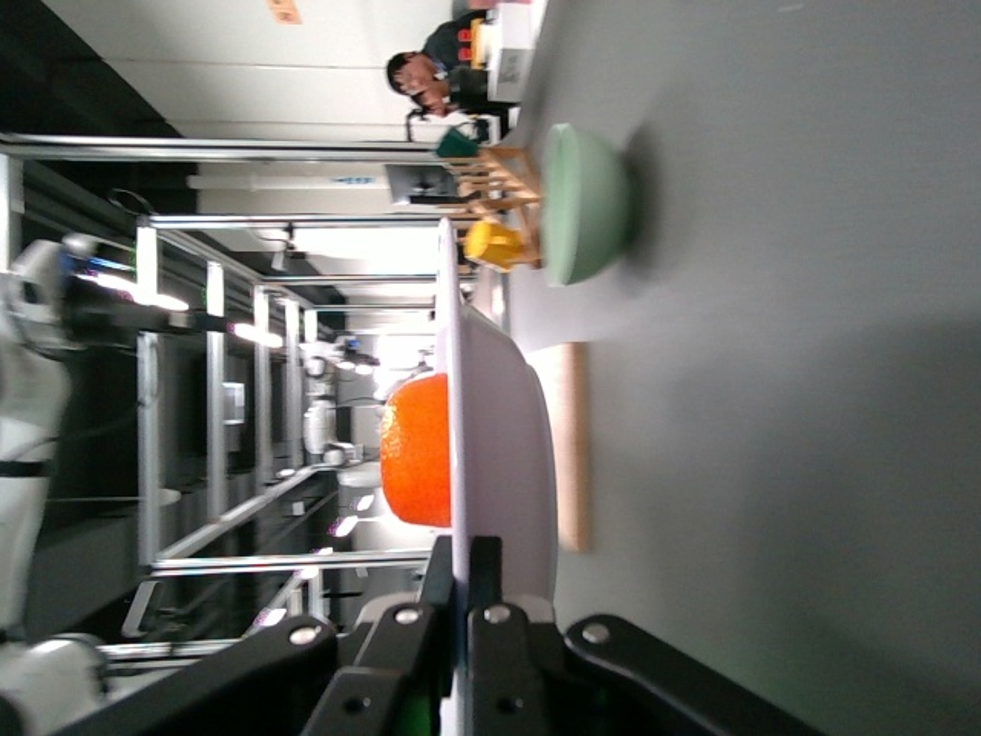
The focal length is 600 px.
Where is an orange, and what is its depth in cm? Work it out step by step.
Position in the image: (417, 410)
Edges: (413, 381), (416, 524)
Size in pixels = √((416 − 413)² + (524 − 381)²) = 143 px
Real size ≈ 5.6 cm
Distance = focal length × real size / size in pixels = 600 × 5.6 / 143 = 23.5 cm
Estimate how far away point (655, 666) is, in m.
0.100
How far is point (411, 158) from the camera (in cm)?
139.5
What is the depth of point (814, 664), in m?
0.241
